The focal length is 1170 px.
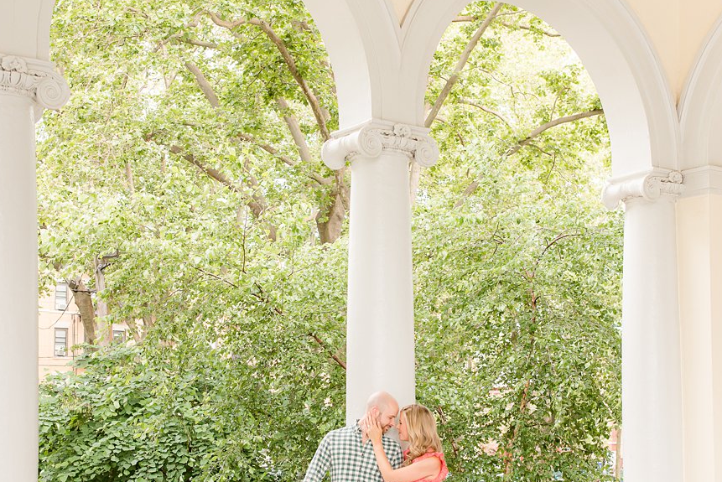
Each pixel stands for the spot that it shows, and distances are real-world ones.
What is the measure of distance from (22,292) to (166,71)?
7.75 meters

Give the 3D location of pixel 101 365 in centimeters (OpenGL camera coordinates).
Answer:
(-304, -145, -1354)

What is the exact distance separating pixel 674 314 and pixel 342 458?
3.07 meters

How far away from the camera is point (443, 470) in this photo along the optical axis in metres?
6.69

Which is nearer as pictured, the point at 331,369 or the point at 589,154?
the point at 331,369

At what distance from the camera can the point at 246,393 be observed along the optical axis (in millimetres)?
9922

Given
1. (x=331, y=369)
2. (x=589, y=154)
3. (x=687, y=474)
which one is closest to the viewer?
(x=687, y=474)

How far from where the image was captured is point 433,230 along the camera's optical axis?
10937 mm

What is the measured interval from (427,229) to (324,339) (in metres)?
1.65

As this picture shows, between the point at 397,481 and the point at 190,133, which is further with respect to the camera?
the point at 190,133

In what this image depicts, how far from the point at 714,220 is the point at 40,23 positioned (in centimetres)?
500

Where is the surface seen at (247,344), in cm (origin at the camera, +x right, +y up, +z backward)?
(-96, -89, -988)

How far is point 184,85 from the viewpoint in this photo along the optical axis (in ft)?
45.3

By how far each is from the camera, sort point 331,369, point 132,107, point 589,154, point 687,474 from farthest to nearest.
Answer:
1. point 589,154
2. point 132,107
3. point 331,369
4. point 687,474

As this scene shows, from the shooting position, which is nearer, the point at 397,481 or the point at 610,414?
the point at 397,481

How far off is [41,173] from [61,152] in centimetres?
102

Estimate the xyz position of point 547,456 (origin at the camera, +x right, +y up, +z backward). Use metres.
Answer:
(1.64, -1.90, -10.29)

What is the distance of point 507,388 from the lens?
10.3 metres

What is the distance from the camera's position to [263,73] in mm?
13386

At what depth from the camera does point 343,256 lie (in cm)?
1060

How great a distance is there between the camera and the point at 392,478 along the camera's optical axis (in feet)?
21.2

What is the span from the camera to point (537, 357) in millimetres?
10099

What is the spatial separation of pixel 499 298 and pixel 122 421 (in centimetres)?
539
